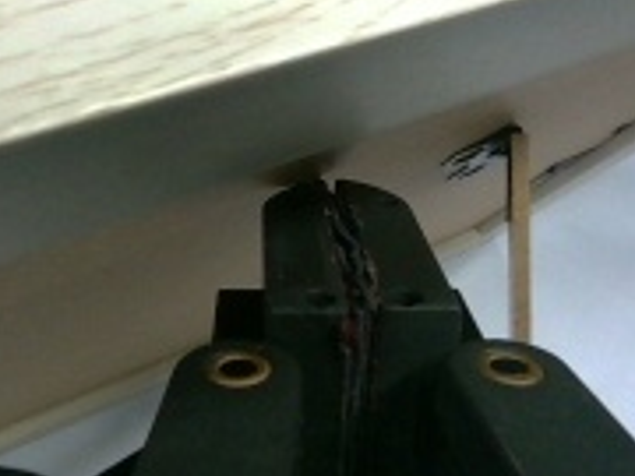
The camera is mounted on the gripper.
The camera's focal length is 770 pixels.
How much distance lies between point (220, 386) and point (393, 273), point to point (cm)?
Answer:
That's roughly 2.6 cm.
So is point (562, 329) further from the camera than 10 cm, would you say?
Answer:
Yes
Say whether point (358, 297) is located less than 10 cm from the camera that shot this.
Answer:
Yes
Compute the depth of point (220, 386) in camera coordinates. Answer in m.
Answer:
About 0.070 m from the camera.
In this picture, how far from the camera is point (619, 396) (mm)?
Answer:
It's 263 mm away.
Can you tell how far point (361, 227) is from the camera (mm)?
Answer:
Depth: 97 mm.
